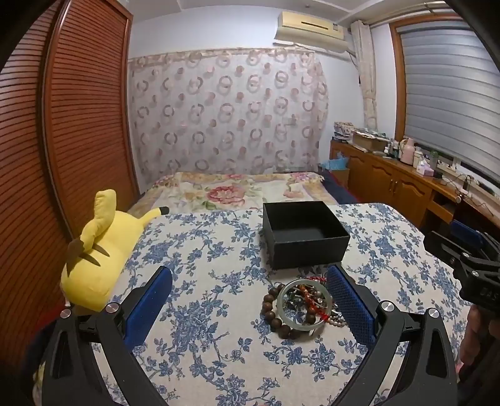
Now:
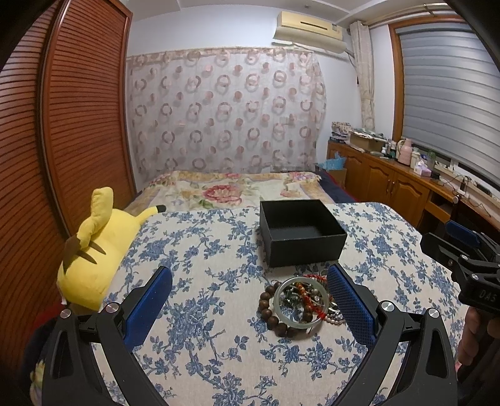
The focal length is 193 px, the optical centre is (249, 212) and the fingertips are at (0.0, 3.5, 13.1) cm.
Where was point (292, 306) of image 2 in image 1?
[296, 308]
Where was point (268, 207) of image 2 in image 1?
[271, 209]
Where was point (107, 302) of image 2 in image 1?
[108, 303]
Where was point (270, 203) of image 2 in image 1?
[273, 205]
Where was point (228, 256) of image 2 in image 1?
[231, 258]
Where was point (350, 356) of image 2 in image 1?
[352, 357]
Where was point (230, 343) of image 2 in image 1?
[233, 345]
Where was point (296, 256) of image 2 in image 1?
[299, 258]
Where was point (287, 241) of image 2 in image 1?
[290, 243]
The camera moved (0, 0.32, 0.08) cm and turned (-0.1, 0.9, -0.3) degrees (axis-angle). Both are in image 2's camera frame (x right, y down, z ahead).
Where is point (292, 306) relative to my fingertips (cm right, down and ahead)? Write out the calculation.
Same point in image 1: (296, 308)
Lens distortion: too large to triangulate
Depth ~ 23.4 cm
Right of the camera ~ 5.8 cm
Down from the camera ~ 12.8 cm
Offset = (right, down, depth) - fingertips = (5.8, 12.8, 23.4) - (0.0, 3.5, 13.1) = (5.8, 9.3, 10.3) cm
Between the fingers? no
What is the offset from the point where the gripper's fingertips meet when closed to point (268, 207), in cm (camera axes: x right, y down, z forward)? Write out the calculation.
Same point in image 1: (271, 209)
Lens distortion: small
With the camera's turn undone = (271, 209) rotated by (0.1, -0.9, 0.3) degrees = (268, 209)
Parallax in y = 209 - 207 = 2 px, too small to triangulate
Depth ~ 38.2 cm
Right of the camera = (x - centre x) * depth / focal length = (268 - 249) * 38.2 / 193 = 3.8 cm
Down from the camera = (y - centre y) * depth / focal length = (207 - 212) * 38.2 / 193 = -1.0 cm
Offset = (right, down, depth) - fingertips = (3.8, -1.0, 38.2) - (0.0, 3.5, 13.1) = (3.8, -4.5, 25.1) cm
Between the fingers? no
